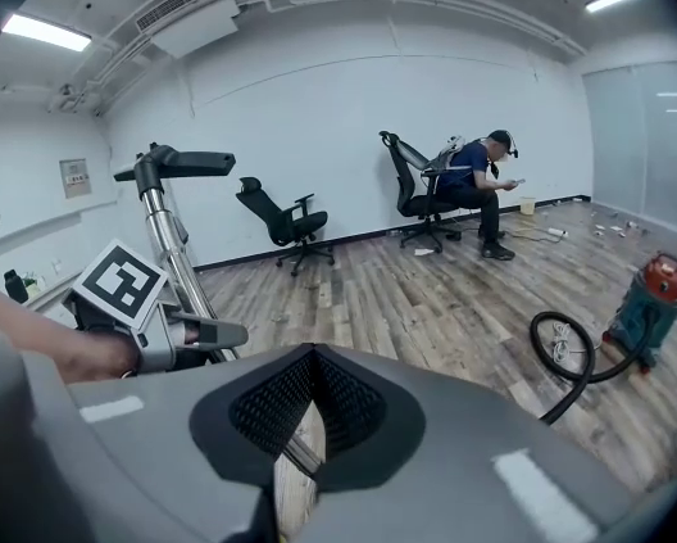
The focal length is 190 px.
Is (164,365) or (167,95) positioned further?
(167,95)

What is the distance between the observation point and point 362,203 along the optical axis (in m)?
2.212

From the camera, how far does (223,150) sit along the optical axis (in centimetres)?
179.7

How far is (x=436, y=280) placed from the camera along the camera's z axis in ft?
4.527

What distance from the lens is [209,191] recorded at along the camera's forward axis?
1.999 meters

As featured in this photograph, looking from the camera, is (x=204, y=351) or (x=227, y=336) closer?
(x=204, y=351)

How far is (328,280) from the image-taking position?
5.492ft

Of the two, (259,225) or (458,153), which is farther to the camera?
(259,225)

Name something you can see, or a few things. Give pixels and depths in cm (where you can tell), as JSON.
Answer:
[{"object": "seated person", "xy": [475, 184], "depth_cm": 135.8}, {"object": "vacuum cleaner", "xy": [644, 302]}]

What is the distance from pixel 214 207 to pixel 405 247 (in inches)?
92.79

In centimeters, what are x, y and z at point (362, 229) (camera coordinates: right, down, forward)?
(29.8, -52.0, 235.9)

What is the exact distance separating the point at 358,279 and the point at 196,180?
7.597ft

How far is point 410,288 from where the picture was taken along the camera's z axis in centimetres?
136.4

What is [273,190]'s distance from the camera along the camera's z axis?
2.070 m

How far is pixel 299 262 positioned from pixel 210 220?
4.703ft

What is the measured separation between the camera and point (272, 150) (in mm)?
1861

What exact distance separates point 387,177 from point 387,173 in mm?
45

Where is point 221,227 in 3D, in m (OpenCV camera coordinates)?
(-1.537, -0.553, 2.226)
